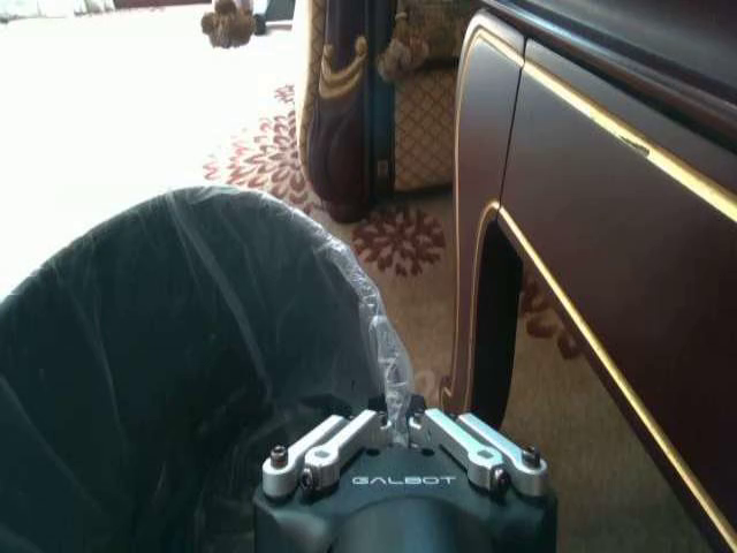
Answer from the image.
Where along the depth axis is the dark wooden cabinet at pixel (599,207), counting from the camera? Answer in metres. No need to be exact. 0.22
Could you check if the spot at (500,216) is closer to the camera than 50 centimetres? Yep.
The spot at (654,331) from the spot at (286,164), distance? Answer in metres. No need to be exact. 1.03
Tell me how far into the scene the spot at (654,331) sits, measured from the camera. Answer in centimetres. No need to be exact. 20
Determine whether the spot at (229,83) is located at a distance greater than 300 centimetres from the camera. Nope.
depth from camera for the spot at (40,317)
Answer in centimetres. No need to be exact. 20
